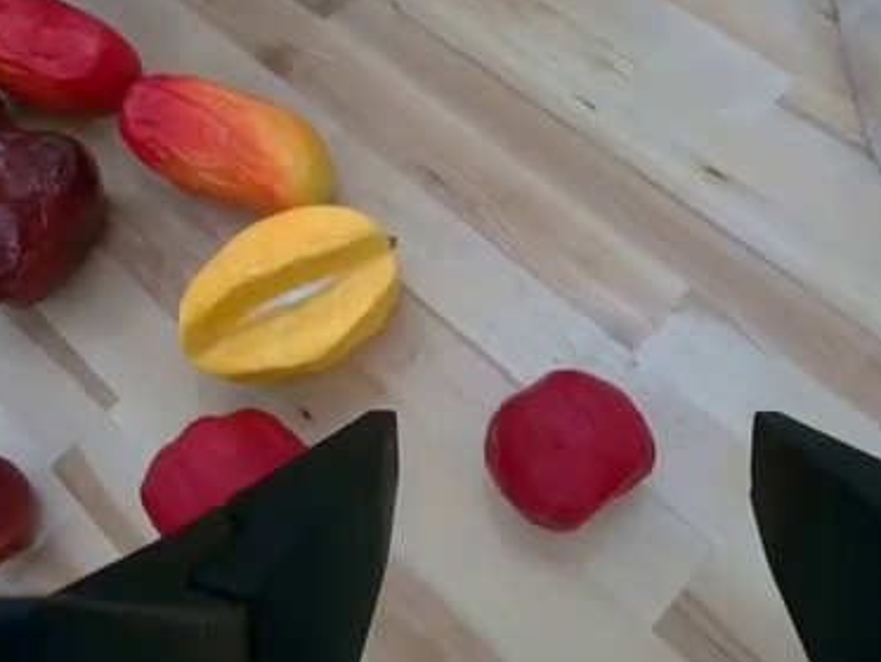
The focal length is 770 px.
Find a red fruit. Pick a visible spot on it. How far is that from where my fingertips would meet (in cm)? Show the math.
Where the fingertips would meet: pixel (575, 440), depth ≈ 10.9 cm
Red fruit: pixel (572, 452), depth ≈ 28.5 cm
Ahead = object depth − fingertip depth = 28.5 − 10.9 = 17.6 cm
Right of the fingertips ≈ 1.6 cm
Down from the fingertips ≈ 3.4 cm
Straight-line distance = √(ahead² + right² + down²) = √(17.6² + 1.6² + 3.4²) = 18.0 cm
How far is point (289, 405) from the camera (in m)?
0.361
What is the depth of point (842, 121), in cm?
39.1
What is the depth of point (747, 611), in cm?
31.2
